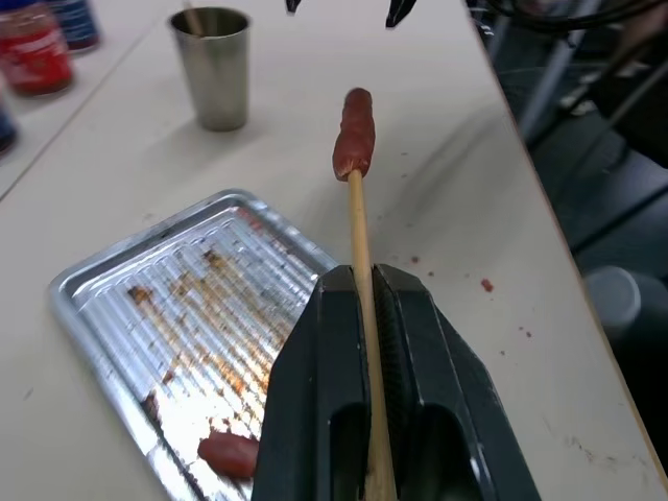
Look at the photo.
which nearer the skewer at (361, 245) or the spot at pixel (614, 362) = skewer at (361, 245)
which nearer the spot at pixel (51, 65) or the spot at pixel (196, 482) = spot at pixel (196, 482)
which nearer the spot at pixel (109, 86) or the spot at pixel (364, 455) = spot at pixel (364, 455)
